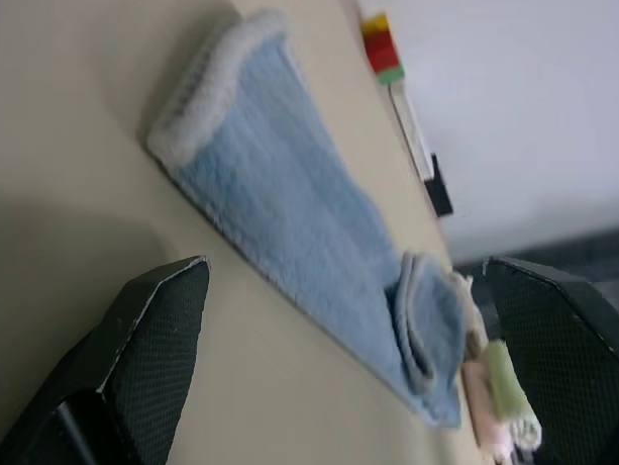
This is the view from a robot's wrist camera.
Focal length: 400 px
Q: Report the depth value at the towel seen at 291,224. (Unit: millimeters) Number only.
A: 146
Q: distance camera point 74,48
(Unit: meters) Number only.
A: 0.08
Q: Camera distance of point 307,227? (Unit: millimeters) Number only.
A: 157
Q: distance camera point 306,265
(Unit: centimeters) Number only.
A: 15
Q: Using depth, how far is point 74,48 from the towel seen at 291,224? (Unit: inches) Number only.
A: 3
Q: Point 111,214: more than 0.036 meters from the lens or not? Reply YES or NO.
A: YES
